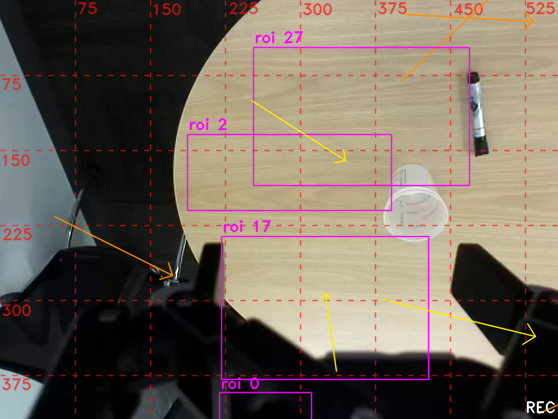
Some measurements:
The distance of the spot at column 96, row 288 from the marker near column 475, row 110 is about 119 cm.
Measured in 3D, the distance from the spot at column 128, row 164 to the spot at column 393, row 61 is 136 cm.
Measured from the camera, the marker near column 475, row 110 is 66 cm away.
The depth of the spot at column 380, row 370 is 9 cm.
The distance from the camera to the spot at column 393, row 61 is 65 cm.
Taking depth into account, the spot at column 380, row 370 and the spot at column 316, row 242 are 78 cm apart.
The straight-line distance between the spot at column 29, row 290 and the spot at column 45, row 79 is 80 cm.
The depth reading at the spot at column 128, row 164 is 174 cm.
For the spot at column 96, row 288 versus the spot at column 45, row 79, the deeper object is the spot at column 45, row 79.
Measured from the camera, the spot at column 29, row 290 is 133 cm away.
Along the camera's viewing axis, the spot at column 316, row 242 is 87 cm out.
